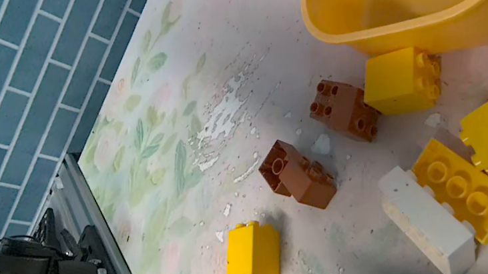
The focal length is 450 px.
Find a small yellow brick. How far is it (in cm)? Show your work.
Location: (252, 241)
Edge pixels: (227, 251), (279, 251)
Size in pixels = 279 - 227 = 52 px
True size ≈ 4.3 cm
Distance from the camera = focal length * true size / size in pixels = 450 * 4.3 / 52 = 37.2 cm
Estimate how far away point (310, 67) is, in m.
0.418
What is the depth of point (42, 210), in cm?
81.8
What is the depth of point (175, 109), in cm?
57.3
